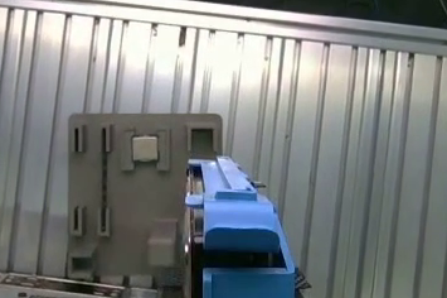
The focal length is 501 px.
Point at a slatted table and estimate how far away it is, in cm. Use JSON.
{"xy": [362, 167], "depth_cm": 68.8}
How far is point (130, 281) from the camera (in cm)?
67.8
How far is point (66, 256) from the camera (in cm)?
67.5
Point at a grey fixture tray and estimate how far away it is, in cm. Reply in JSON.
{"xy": [97, 206], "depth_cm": 66.9}
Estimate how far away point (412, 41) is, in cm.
69.1
